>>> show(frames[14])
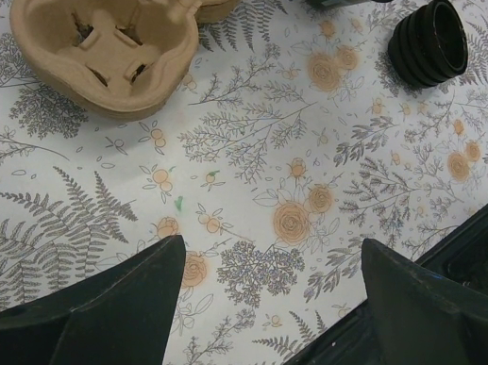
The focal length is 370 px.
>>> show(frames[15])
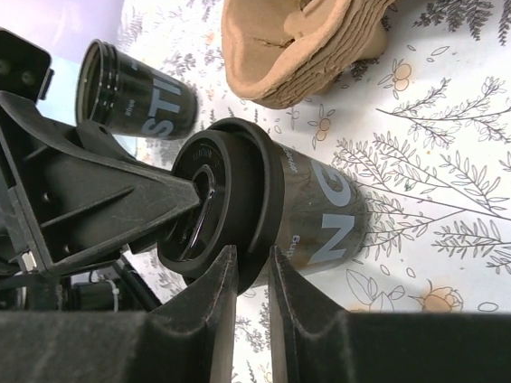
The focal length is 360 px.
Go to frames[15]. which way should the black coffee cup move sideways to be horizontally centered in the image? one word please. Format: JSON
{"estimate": "right"}
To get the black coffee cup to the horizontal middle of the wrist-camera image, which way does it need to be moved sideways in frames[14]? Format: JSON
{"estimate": "left"}
